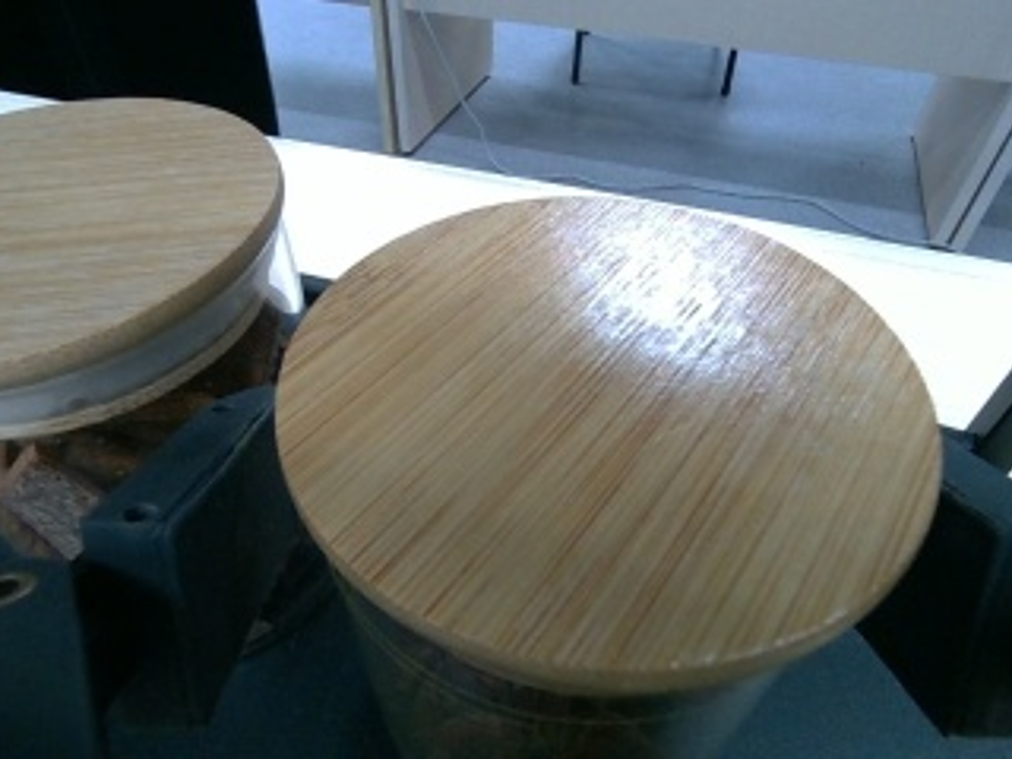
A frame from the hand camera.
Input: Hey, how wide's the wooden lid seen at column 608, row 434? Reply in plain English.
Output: The width of the wooden lid seen at column 608, row 434 is 0.055 m.
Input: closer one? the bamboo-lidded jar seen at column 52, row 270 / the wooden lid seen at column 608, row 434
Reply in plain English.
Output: Of the bamboo-lidded jar seen at column 52, row 270 and the wooden lid seen at column 608, row 434, the shallower in depth is the wooden lid.
